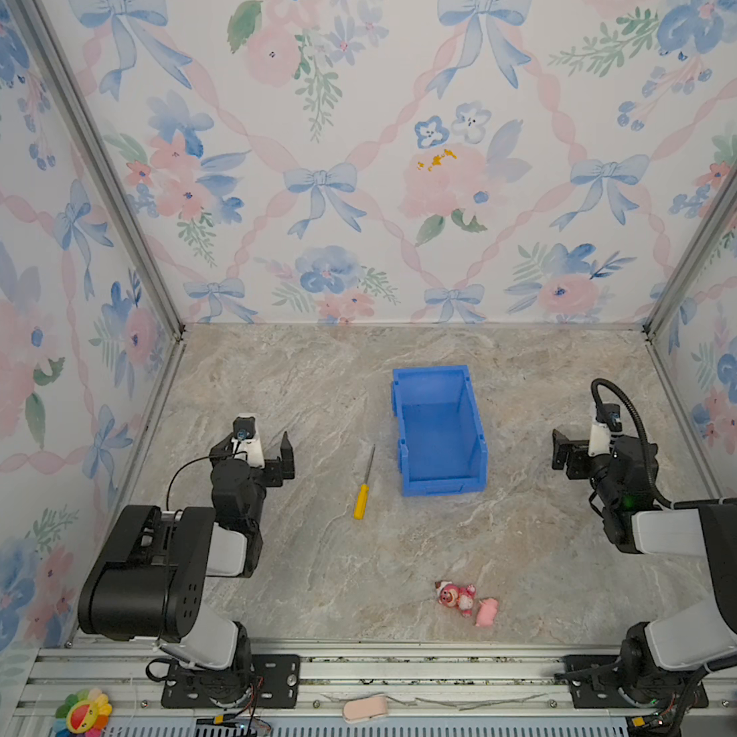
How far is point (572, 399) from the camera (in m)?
1.091
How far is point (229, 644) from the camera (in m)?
0.644
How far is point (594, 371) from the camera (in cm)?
114.1
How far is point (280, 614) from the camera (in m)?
0.820
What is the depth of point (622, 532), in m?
0.711
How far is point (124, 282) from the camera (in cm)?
104.4
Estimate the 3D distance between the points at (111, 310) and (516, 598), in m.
0.930
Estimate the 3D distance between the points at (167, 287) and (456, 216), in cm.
68.3
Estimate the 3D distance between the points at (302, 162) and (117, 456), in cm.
69.1
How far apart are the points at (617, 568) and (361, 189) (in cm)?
84.4
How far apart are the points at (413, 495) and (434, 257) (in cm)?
52.4
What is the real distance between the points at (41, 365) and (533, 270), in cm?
96.8
